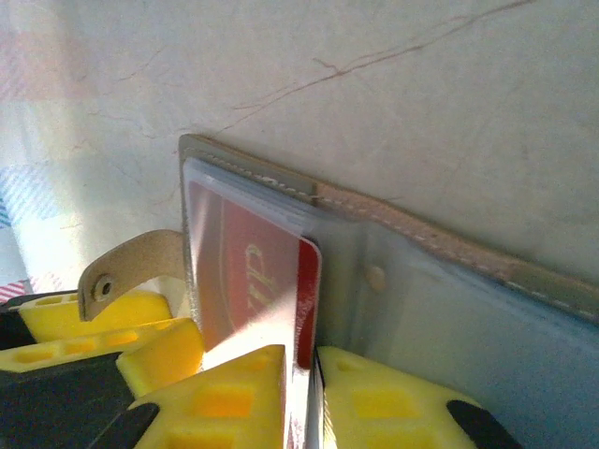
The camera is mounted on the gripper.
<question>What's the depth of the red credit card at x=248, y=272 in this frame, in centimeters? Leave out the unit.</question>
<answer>11.0</answer>
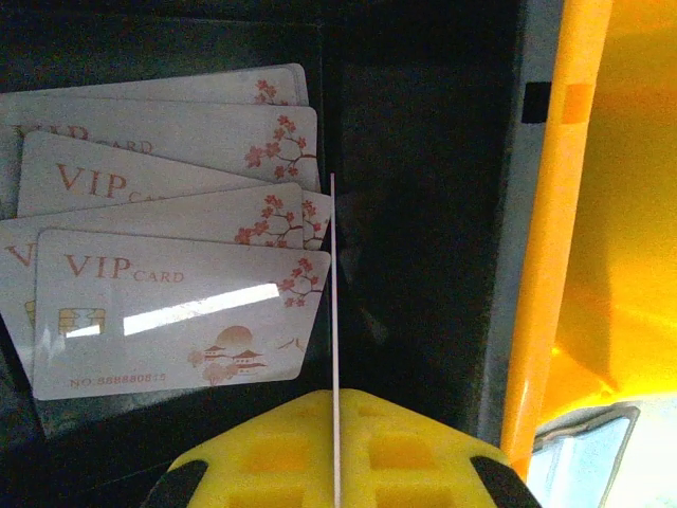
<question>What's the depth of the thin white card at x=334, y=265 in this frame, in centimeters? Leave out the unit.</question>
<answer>14.7</answer>
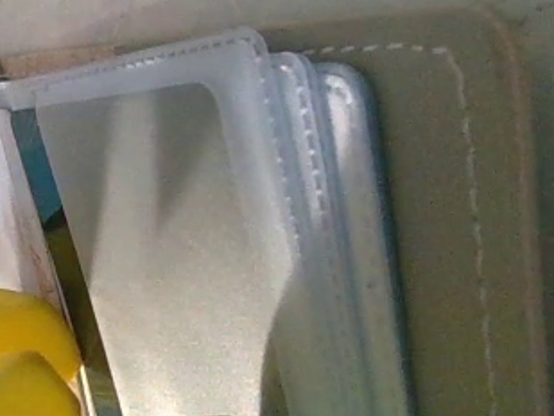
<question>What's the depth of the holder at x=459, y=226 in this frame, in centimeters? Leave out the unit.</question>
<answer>6.8</answer>
